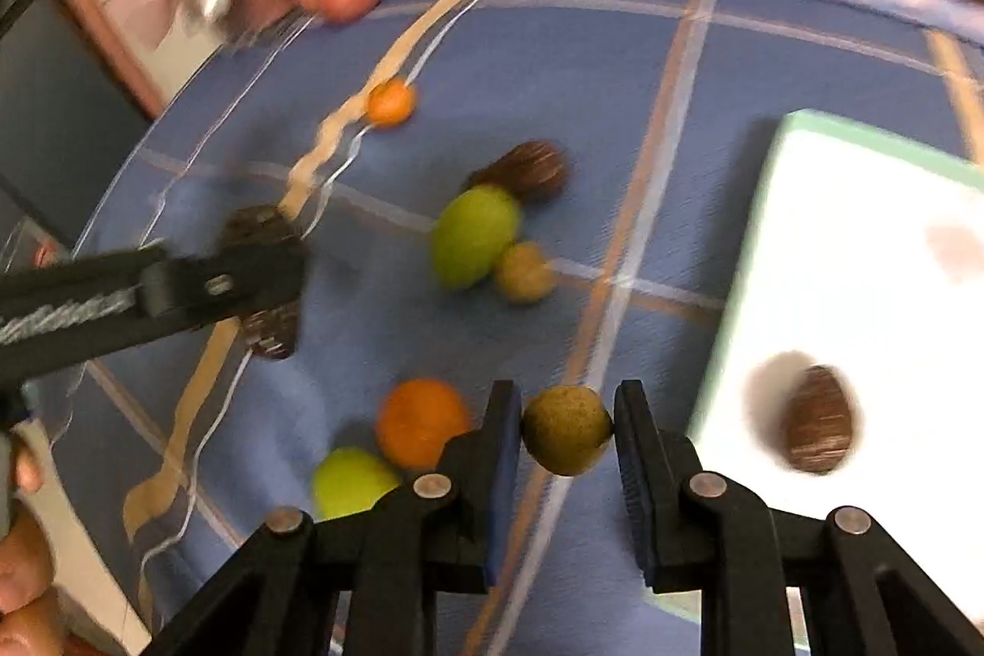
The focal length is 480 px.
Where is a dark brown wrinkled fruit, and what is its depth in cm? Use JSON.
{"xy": [815, 420], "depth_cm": 14.4}
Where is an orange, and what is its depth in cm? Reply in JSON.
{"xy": [421, 413], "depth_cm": 17.3}
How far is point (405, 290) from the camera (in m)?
0.236
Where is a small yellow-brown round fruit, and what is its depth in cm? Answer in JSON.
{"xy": [566, 424], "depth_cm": 10.9}
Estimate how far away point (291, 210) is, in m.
0.282
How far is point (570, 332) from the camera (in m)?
0.210
